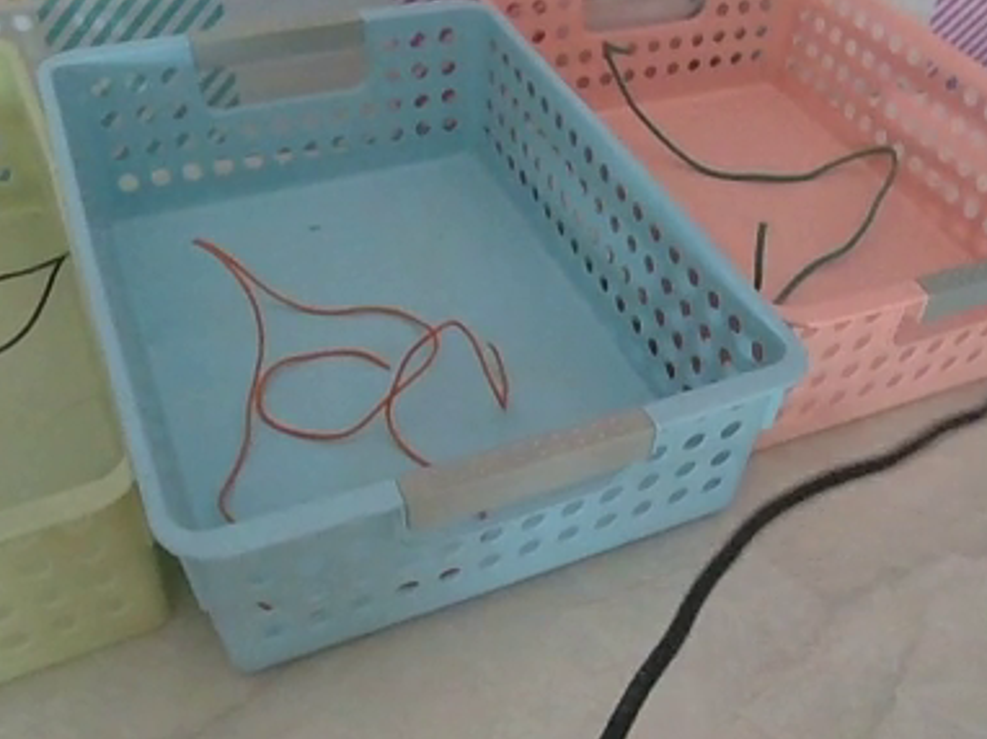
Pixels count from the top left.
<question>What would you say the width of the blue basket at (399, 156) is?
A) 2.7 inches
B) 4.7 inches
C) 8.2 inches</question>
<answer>C</answer>
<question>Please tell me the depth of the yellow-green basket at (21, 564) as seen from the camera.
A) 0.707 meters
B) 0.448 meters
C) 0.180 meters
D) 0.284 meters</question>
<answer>D</answer>
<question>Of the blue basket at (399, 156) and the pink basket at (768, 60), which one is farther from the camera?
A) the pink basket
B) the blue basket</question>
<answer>A</answer>
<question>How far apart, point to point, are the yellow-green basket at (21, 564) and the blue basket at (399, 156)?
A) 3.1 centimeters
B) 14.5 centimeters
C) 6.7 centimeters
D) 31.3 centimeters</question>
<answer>D</answer>
